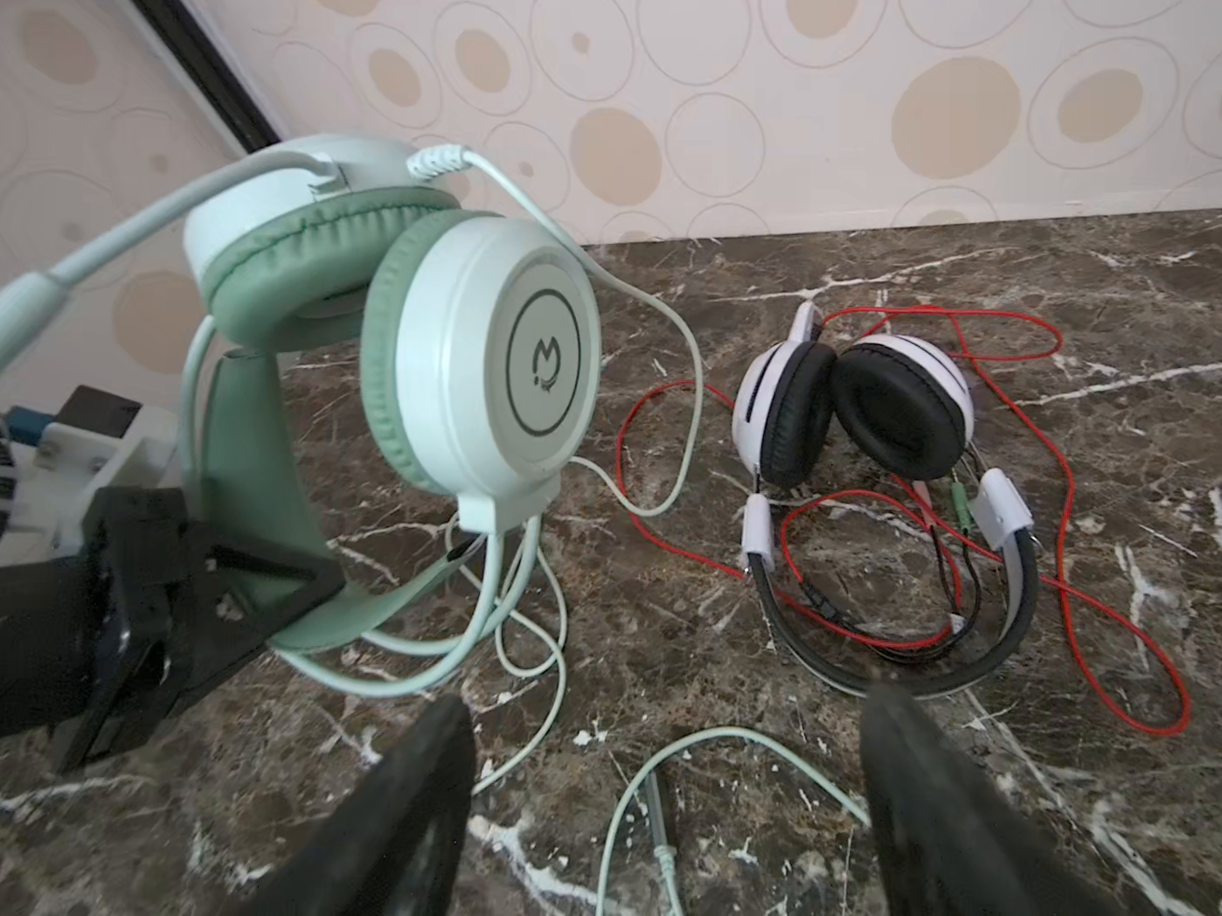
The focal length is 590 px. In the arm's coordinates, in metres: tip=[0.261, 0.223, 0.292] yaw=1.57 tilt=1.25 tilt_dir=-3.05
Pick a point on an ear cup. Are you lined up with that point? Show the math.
Ear cup: at (801, 411)
Going straight down, the gripper lands at: (808, 905)
Offset right in the image ≈ 0.042 m
Offset up in the image ≈ 0.221 m
Image right, in the arm's axes = (cos(yaw), sin(yaw)) = (cos(1.57), sin(1.57)) = (0.001, 1.000)
Image up, in the arm's axes = (-sin(yaw), cos(yaw)) = (-1.000, 0.001)
Move = offset right * image right + offset up * image up = 0.042 * (0.001, 1.000) + 0.221 * (-1.000, 0.001) = (-0.221, 0.042) m
Goal = tip + move = (0.261, 0.223) + (-0.221, 0.042) = (0.040, 0.265) m
Distance to move = sqrt((-0.221)^2 + 0.042^2) = 0.225 m
Lined up (within 0.02 m)? 0.225 >= 0.02, so no
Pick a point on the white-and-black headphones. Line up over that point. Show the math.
White-and-black headphones: at (894, 389)
Going straight down, the gripper lands at: (808, 905)
Offset right in the image ≈ 0.099 m
Offset up in the image ≈ 0.222 m
Image right, in the arm's axes = (cos(yaw), sin(yaw)) = (cos(1.57), sin(1.57)) = (0.001, 1.000)
Image up, in the arm's axes = (-sin(yaw), cos(yaw)) = (-1.000, 0.001)
Move = offset right * image right + offset up * image up = 0.099 * (0.001, 1.000) + 0.222 * (-1.000, 0.001) = (-0.222, 0.099) m
Goal = tip + move = (0.261, 0.223) + (-0.222, 0.099) = (0.039, 0.322) m
Distance to move = sqrt((-0.222)^2 + 0.099^2) = 0.243 m
Already lined up (within 0.02 m)? 0.243 >= 0.02, so no
